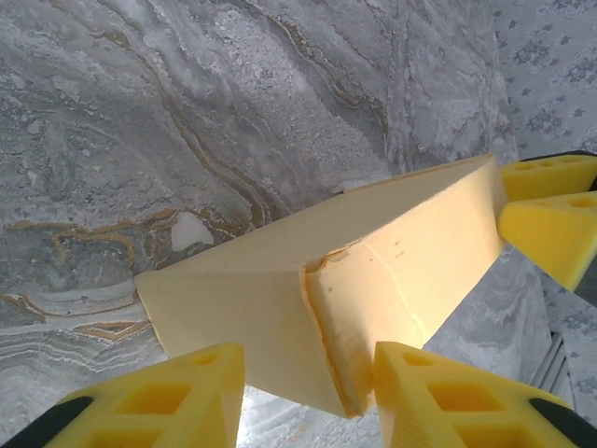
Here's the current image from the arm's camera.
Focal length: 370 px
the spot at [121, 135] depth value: 15.6 cm
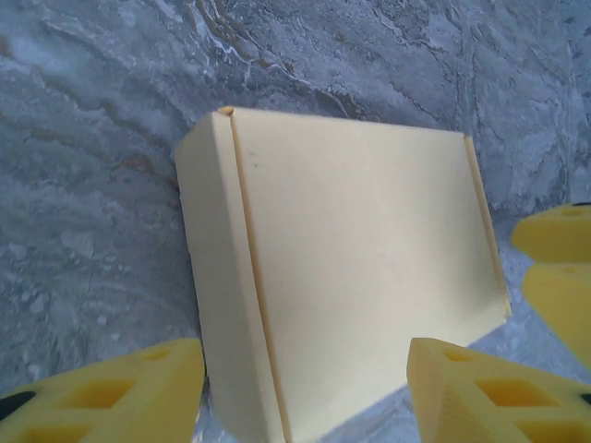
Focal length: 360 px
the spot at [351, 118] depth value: 20.3 cm
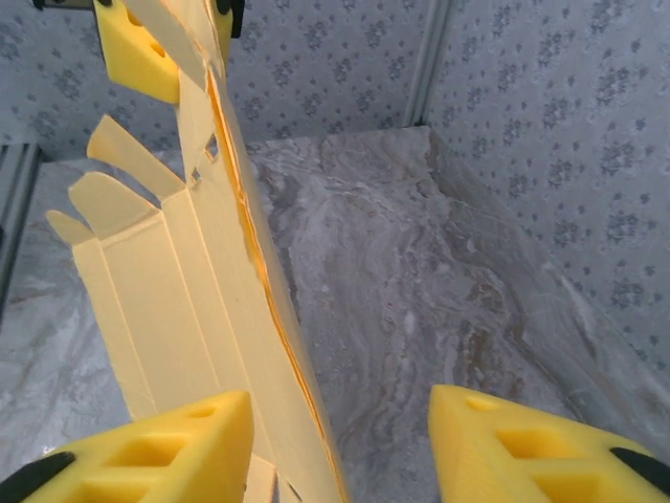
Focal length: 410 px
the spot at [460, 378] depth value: 45.6 cm
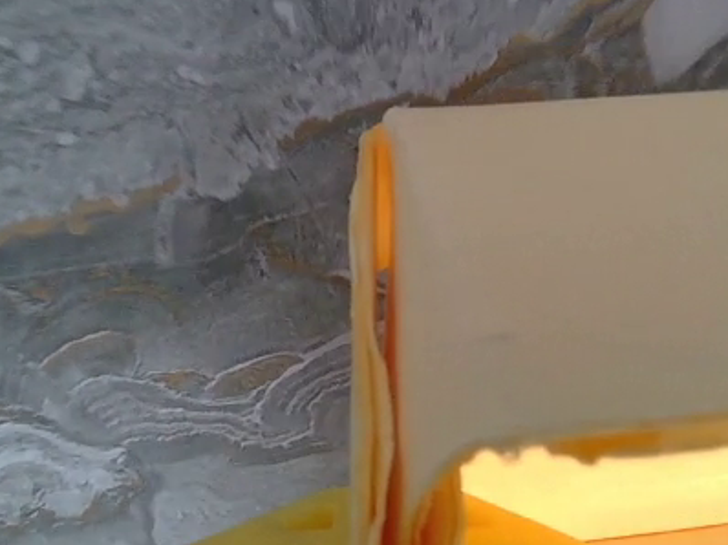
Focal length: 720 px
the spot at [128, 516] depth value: 13.5 cm
